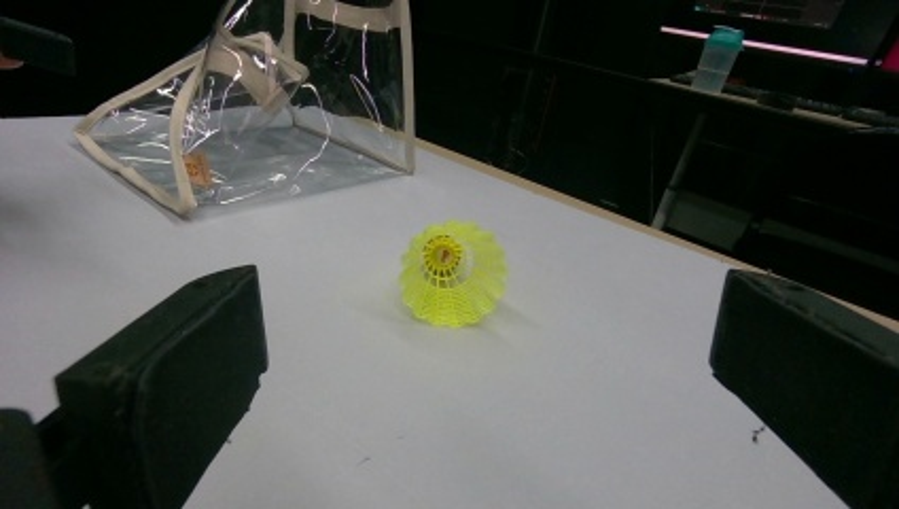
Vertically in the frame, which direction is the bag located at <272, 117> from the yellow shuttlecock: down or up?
Up.
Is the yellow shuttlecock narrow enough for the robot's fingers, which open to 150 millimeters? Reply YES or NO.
YES.
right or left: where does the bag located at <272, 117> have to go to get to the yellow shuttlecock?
Right.
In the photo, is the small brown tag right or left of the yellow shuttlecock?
Left.
